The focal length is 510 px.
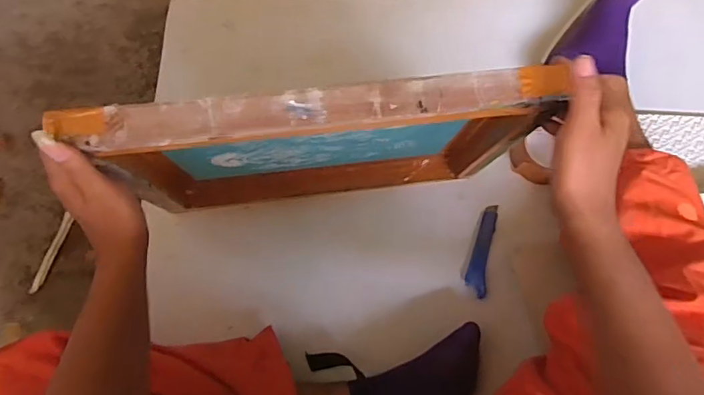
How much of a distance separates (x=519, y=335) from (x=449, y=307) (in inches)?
3.88

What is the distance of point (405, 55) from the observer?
0.880 m

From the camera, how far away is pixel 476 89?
0.449 m

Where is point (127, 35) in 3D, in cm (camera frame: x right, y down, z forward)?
(-40.4, -29.1, 92.5)

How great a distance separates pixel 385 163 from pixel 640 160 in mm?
340

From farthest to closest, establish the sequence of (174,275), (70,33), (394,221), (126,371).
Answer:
1. (70,33)
2. (394,221)
3. (174,275)
4. (126,371)

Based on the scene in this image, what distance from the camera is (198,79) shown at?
820 mm

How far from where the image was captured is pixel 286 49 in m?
0.837

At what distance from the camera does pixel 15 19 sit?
3.106 feet

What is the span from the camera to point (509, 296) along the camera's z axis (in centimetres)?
72.0

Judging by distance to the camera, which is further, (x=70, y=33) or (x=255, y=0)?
(x=70, y=33)

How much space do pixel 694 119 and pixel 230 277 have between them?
29.37 inches

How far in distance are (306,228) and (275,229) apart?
0.046 metres

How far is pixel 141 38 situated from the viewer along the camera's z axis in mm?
917

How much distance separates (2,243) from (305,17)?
59.7 centimetres

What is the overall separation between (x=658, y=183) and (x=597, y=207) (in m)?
0.296

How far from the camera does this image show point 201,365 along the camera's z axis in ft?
2.030

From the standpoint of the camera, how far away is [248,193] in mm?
763

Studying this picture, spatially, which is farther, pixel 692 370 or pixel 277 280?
pixel 277 280

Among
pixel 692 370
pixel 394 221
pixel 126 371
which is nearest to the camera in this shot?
pixel 692 370

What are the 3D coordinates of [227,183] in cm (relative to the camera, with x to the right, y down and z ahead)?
(-18.0, -2.0, 74.3)

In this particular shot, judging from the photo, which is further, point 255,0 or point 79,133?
point 255,0

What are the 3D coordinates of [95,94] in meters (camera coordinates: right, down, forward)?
(-0.439, -0.177, 0.880)
